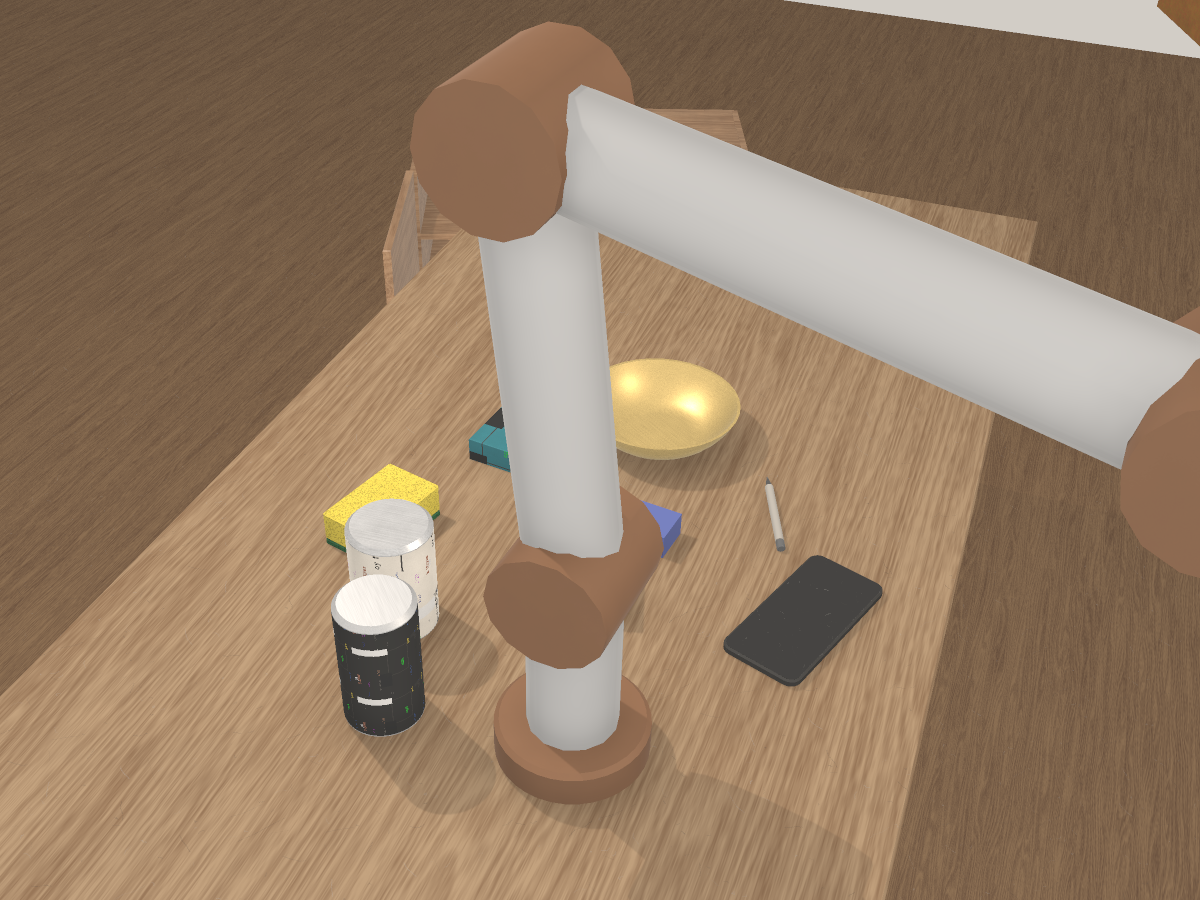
1. I need to know which of the can at column 379, row 654 and the bowl at column 670, row 408 is farther from the camera. Answer in a sentence.
Between the can at column 379, row 654 and the bowl at column 670, row 408, the greater distance from the camera belongs to the bowl.
2. I need to know which of the pen at column 774, row 516 and the point at column 391, row 65 is farther from the camera. Answer in a sentence.
Between the pen at column 774, row 516 and the point at column 391, row 65, the greater distance from the camera belongs to the point at column 391, row 65.
3. I need to know which of the phone at column 802, row 620 and the point at column 689, row 99 is farther from the camera. Answer in a sentence.
Between the phone at column 802, row 620 and the point at column 689, row 99, the greater distance from the camera belongs to the point at column 689, row 99.
4. I need to know which of the point at column 773, row 501 and the point at column 702, row 292 is farther from the camera. Answer in a sentence.
Between the point at column 773, row 501 and the point at column 702, row 292, the greater distance from the camera belongs to the point at column 702, row 292.
5. I need to know which of the point at column 624, row 770 and the point at column 751, row 183 is farther from the camera. Answer in a sentence.
Between the point at column 624, row 770 and the point at column 751, row 183, the greater distance from the camera belongs to the point at column 624, row 770.
